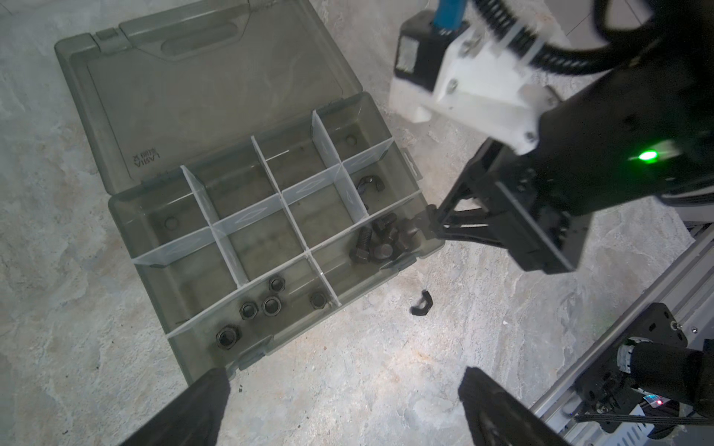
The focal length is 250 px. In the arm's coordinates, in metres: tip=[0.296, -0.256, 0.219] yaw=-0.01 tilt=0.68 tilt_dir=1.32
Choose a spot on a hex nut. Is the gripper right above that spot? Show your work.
Hex nut: pixel (229, 333)
Where the gripper would land: (315, 316)
Gap right in the image ≈ -0.092 m
Gap up in the image ≈ -0.017 m
Image right, in the arm's axes = (cos(yaw), sin(yaw)) = (cos(-0.01), sin(-0.01)) = (1.000, -0.010)
Image up, in the arm's axes = (-sin(yaw), cos(yaw)) = (0.010, 1.000)
Move = gap right · image right + gap up · image up = -0.092 · (1.000, -0.010) + (-0.017) · (0.010, 1.000) = (-0.092, -0.016) m
Goal = tip + move = (0.296, -0.256) + (-0.092, -0.016) = (0.204, -0.272) m
Length of the move = √((-0.092)² + (-0.016)²) = 0.093 m
Lined up (within 0.02 m)? 0.093 ≥ 0.02, so no
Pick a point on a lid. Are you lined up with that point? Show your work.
Lid: pixel (199, 75)
Where the gripper would land: (315, 316)
Gap right in the image ≈ -0.149 m
Gap up in the image ≈ 0.274 m
Image right, in the arm's axes = (cos(yaw), sin(yaw)) = (cos(-0.01), sin(-0.01)) = (1.000, -0.010)
Image up, in the arm's axes = (-sin(yaw), cos(yaw)) = (0.010, 1.000)
Move = gap right · image right + gap up · image up = -0.149 · (1.000, -0.010) + 0.274 · (0.010, 1.000) = (-0.146, 0.275) m
Goal = tip + move = (0.296, -0.256) + (-0.146, 0.275) = (0.150, 0.019) m
Length of the move = √((-0.146)² + 0.275²) = 0.311 m
Lined up (within 0.02 m)? 0.311 ≥ 0.02, so no
